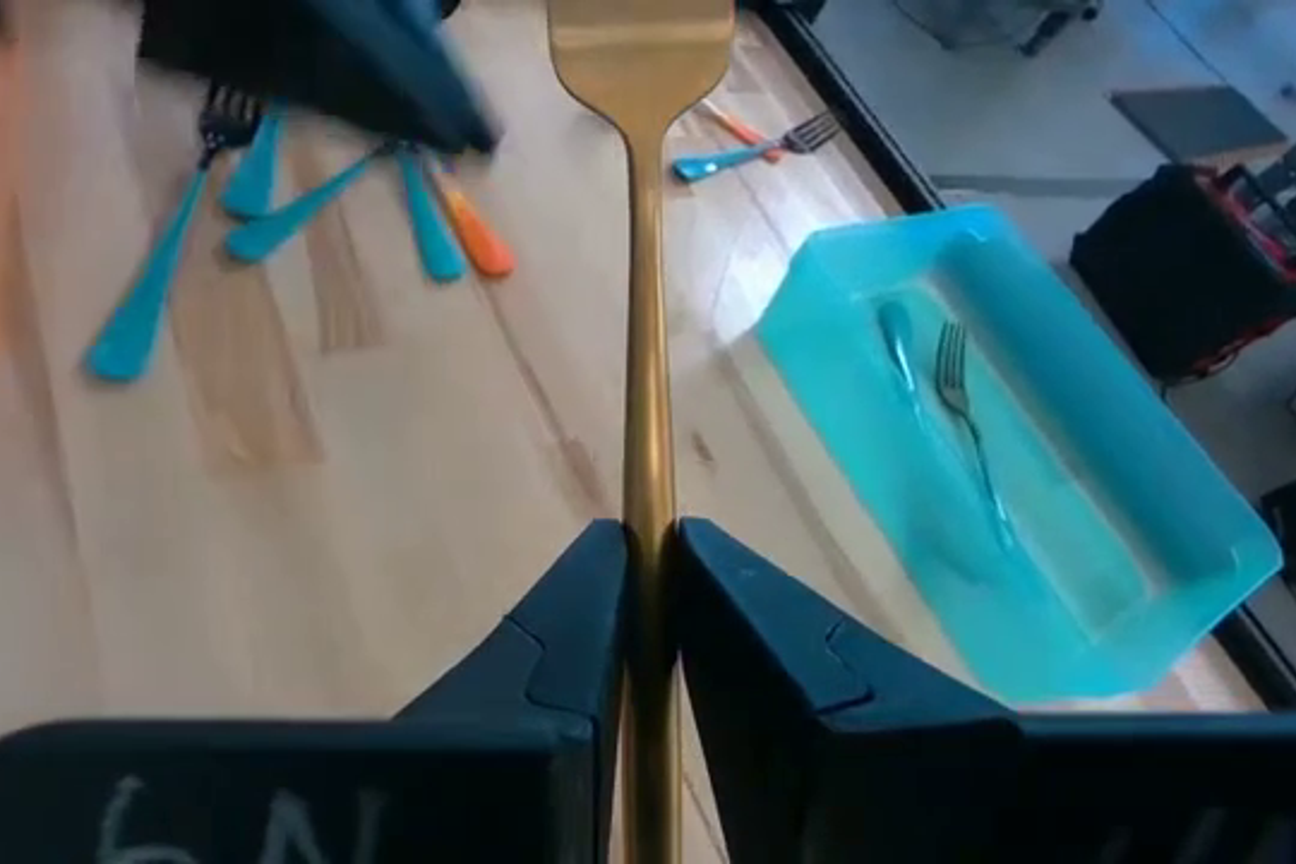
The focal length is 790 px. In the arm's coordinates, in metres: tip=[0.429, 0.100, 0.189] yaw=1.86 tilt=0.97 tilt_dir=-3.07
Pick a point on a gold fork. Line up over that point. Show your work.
Gold fork: at (644, 289)
Where the gripper would land: (447, 781)
Gap right in the image ≈ -0.007 m (measured parallel to the ground, though from here the point appears right of the landing spot)
Gap up in the image ≈ 0.036 m
Image right, in the arm's axes = (cos(yaw), sin(yaw)) = (cos(1.86), sin(1.86)) = (-0.285, 0.958)
Image up, in the arm's axes = (-sin(yaw), cos(yaw)) = (-0.958, -0.285)
Move = gap right × image right + gap up × image up = -0.007 × (-0.285, 0.958) + 0.036 × (-0.958, -0.285) = (-0.032, -0.017) m
New position = tip + move = (0.429, 0.100) + (-0.032, -0.017) = (0.397, 0.083) m
Length of the move = √((-0.032)² + (-0.017)²) = 0.036 m
Lined up to begin with (within 0.02 m)? 0.036 ≥ 0.02, so no
